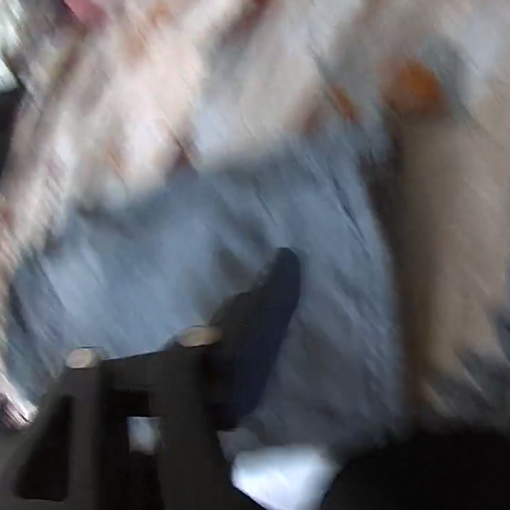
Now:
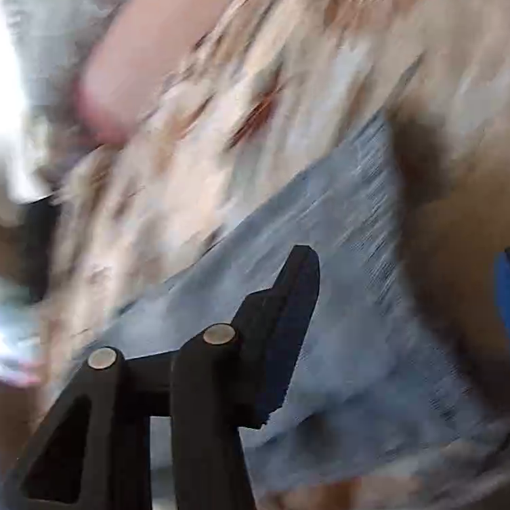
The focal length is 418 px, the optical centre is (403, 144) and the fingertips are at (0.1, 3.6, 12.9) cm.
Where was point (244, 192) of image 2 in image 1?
[232, 94]
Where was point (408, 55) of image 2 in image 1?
out of view
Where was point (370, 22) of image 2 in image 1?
out of view
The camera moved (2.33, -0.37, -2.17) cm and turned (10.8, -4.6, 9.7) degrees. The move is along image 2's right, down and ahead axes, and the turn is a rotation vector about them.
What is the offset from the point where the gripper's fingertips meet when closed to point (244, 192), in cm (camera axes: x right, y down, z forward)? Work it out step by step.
Same point in image 1: (232, 94)
Lens distortion: too large to triangulate
Depth ≈ 35.6 cm
Right of the camera ≈ -14.3 cm
Down from the camera ≈ 4.3 cm
From the fingertips = (right, down, depth) - fingertips = (-14.3, 4.3, 35.6) - (0.1, 3.6, 12.9) = (-14.4, 0.7, 22.7) cm
Between the fingers? no
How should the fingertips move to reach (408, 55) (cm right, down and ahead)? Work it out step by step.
Same point in image 1: out of view, so can't triangulate
Depth ≈ 29.6 cm
Right of the camera = (x - centre x) × depth / focal length = (408 - 403) × 29.6 / 418 = 0.4 cm
Down from the camera = (y - centre y) × depth / focal length = (55 - 144) × 29.6 / 418 = -6.3 cm
From the fingertips = (right, down, depth) - fingertips = (0.4, -6.3, 29.6) - (0.1, 3.6, 12.9) = (0.3, -9.9, 16.7) cm
Between the fingers? no
